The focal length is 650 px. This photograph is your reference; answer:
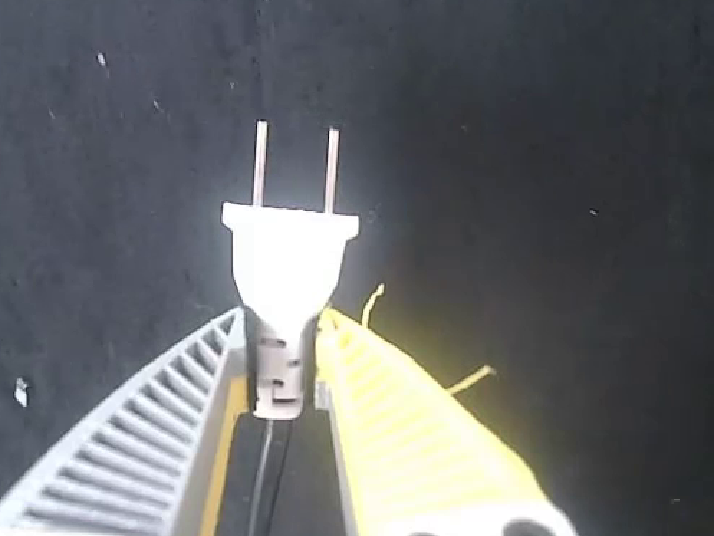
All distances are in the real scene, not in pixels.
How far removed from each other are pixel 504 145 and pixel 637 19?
0.042 meters

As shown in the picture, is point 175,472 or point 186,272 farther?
point 186,272

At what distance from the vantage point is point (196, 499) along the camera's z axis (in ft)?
0.292

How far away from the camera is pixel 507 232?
16.4cm

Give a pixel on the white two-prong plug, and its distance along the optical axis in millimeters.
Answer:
[288, 239], 116 millimeters

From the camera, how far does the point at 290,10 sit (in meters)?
0.159

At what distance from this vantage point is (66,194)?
172 mm

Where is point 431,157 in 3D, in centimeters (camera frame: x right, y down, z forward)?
(1.9, -2.8, 16.2)

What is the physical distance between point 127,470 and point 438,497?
41 mm

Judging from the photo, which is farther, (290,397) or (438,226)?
(438,226)

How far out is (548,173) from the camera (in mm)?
162

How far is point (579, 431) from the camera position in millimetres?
173

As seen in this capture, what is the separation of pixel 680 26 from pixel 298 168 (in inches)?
3.83

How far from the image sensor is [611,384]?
170 millimetres

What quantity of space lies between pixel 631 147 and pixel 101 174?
0.442 ft

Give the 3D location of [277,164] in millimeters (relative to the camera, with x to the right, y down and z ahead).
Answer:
(-21, -27, 168)

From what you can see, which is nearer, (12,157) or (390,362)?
(390,362)

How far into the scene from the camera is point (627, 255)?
165 mm
